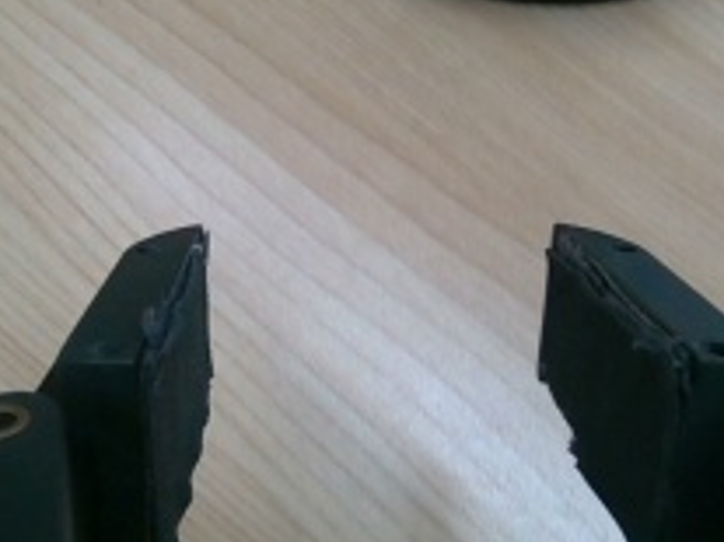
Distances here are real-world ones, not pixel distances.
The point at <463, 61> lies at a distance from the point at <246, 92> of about six centimetres.
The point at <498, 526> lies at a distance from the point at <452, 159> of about nine centimetres.
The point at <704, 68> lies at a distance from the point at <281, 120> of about twelve centimetres.
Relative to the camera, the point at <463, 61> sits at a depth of twenty-one centimetres.
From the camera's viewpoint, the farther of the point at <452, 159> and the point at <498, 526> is the point at <452, 159>.
